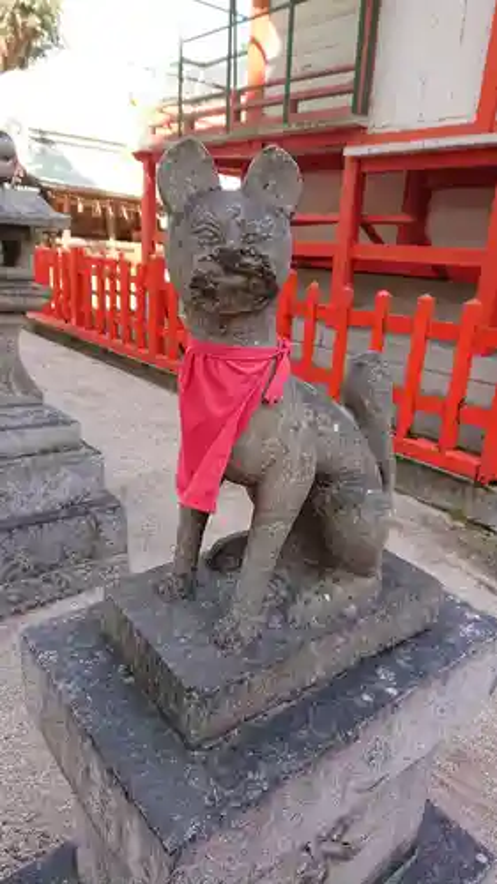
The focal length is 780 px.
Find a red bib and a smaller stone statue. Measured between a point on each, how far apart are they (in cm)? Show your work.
Red bib: pixel (221, 409), depth: about 94.5 cm
Smaller stone statue: pixel (267, 414), depth: about 96.4 cm
Offset in the image plane: about 5.6 cm
Depth offset = 96.4 - 94.5 = 1.9 cm
Total distance = sqrt(offset in the image plane^2 + depth offset^2) = sqrt(5.6^2 + 1.9^2) = 5.9 cm
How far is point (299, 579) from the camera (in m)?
1.118
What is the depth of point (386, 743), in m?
1.044
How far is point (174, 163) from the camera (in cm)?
88.4
